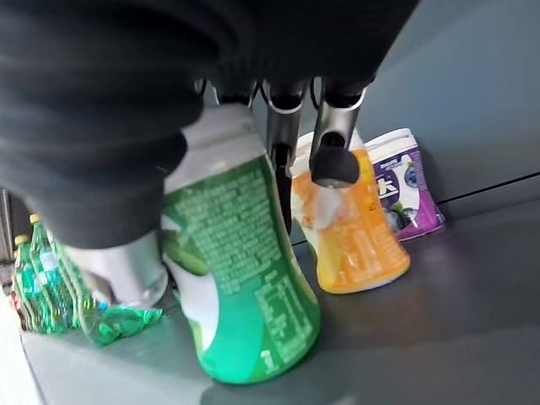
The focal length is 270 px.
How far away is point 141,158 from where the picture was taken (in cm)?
5.7

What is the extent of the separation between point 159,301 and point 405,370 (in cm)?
8.1

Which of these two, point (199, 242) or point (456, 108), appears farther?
point (456, 108)

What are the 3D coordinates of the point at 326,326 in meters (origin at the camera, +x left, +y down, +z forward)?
(-0.034, 0.056, 0.134)

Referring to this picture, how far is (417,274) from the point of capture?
0.528ft

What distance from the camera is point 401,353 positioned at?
9.1cm

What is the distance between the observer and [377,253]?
0.553ft

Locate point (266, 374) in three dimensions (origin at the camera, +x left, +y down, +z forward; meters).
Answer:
(-0.003, 0.056, 0.094)

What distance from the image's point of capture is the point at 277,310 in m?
0.095

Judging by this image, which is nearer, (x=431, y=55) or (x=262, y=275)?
(x=262, y=275)

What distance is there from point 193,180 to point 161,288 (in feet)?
0.122

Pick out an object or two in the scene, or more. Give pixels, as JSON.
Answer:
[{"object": "orange bottle", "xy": [354, 228]}]

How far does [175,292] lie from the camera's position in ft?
0.313

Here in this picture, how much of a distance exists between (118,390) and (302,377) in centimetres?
10.9

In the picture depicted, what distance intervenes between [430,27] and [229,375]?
0.344 metres

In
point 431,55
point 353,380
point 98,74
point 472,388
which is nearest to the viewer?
point 98,74

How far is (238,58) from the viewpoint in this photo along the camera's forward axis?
0.207 ft

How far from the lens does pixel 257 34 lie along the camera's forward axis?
0.058 m
